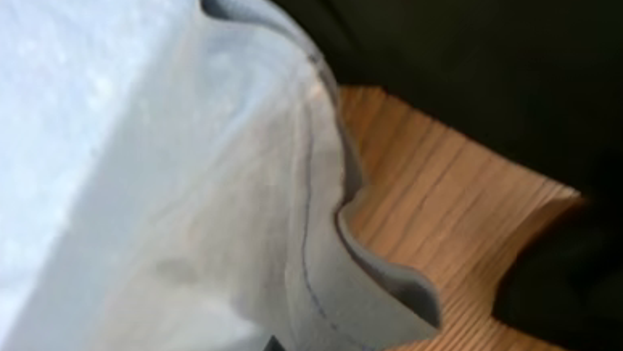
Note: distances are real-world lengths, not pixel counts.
> Q: distance between the spot at (567, 158) and the spot at (588, 95)?
2.9 centimetres.
> Give the depth of the spot at (87, 194) relative to the camera.
29.6 centimetres.
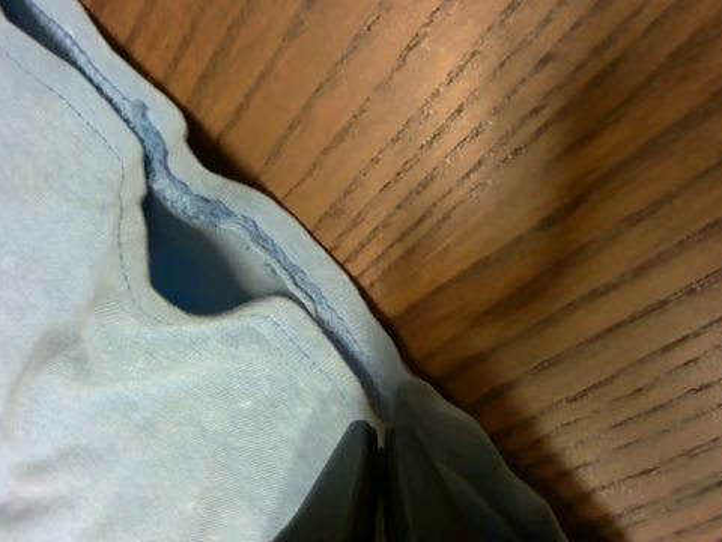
> Q: distance between the spot at (250, 66) and the spot at (400, 396)?
8.0 centimetres.
> Give the depth of the spot at (599, 235) relative to the camera.
9.1 centimetres.
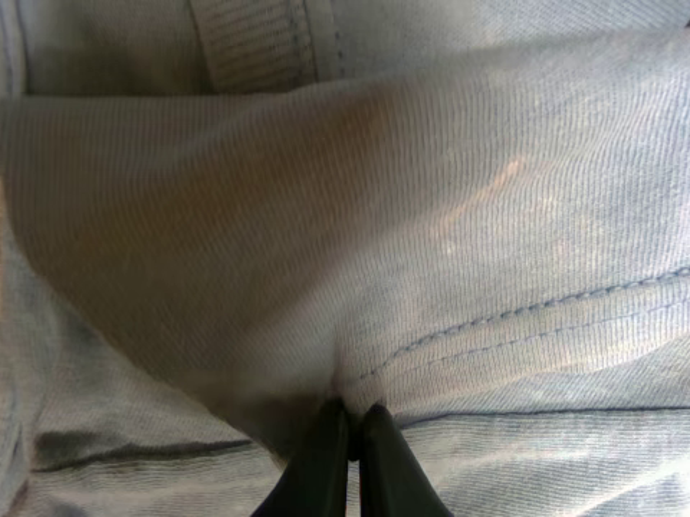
> Q: distance between the spot at (630, 259) and the spot at (641, 236)?
0.5 centimetres.
> Give the depth of the spot at (122, 354) relative to the camera.
8.9 centimetres.
